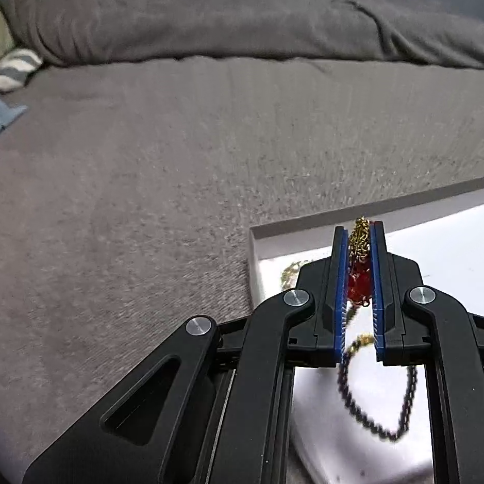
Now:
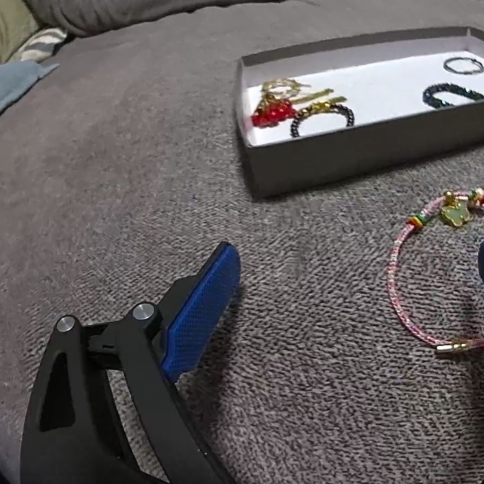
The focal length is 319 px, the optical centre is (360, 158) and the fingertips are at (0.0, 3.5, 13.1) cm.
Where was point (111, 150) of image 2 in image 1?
[91, 347]
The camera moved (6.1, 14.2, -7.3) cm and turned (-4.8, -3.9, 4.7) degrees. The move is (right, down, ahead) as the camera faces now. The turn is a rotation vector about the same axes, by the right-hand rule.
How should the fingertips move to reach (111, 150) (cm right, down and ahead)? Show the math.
Same point in image 1: (91, 347)
Lens distortion: too large to triangulate
Depth ≈ 22.3 cm
Right of the camera ≈ -22.5 cm
Down from the camera ≈ -0.7 cm
Offset = (right, down, depth) − fingertips = (-22.5, -0.7, 22.3) − (0.0, 3.5, 13.1) = (-22.5, -4.2, 9.2) cm
Between the fingers? no
